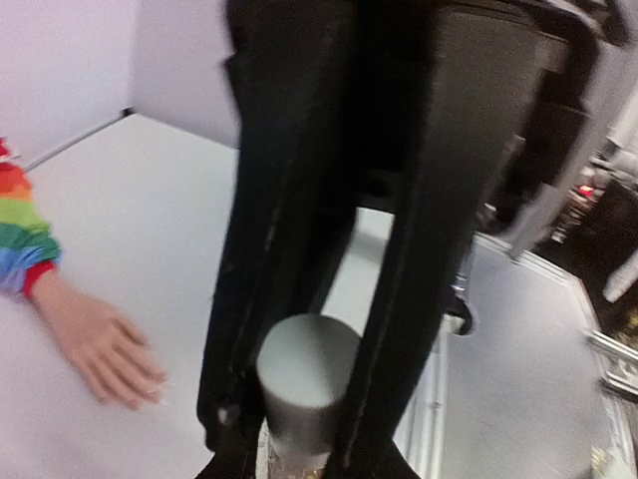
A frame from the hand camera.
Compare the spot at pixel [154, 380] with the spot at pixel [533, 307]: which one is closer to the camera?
The spot at pixel [154, 380]
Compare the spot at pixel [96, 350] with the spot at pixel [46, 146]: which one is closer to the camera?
The spot at pixel [96, 350]
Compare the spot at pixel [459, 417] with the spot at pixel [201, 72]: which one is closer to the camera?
The spot at pixel [459, 417]
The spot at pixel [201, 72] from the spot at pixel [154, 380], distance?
66.9 cm
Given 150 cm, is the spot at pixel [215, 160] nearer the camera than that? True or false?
True
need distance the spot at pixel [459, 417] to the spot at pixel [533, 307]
36.3 cm
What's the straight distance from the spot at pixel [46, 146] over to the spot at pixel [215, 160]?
38.1 cm
